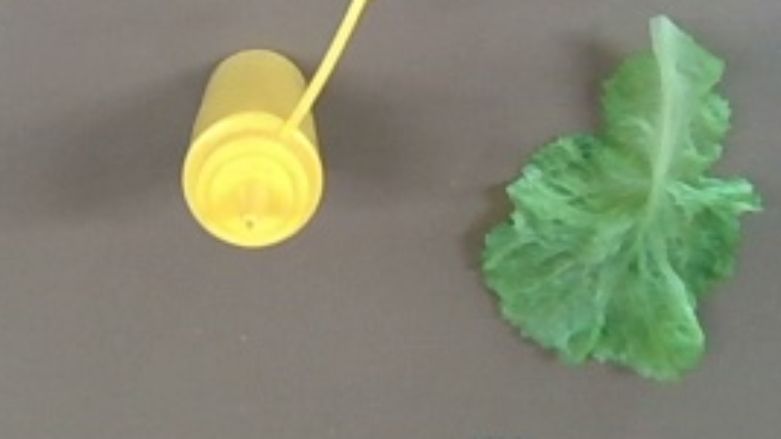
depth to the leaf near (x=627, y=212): 51 centimetres.
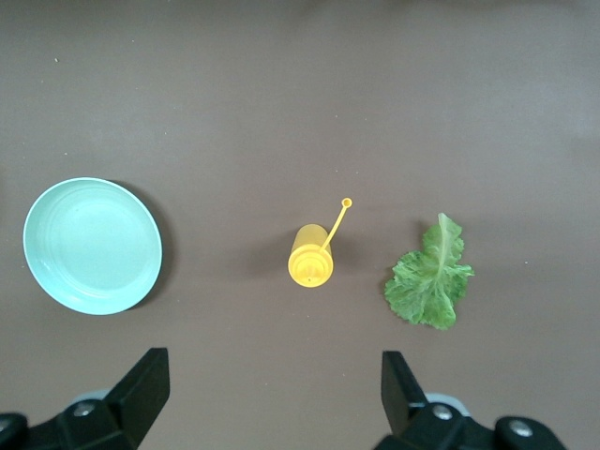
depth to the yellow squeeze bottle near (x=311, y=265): 37 centimetres.
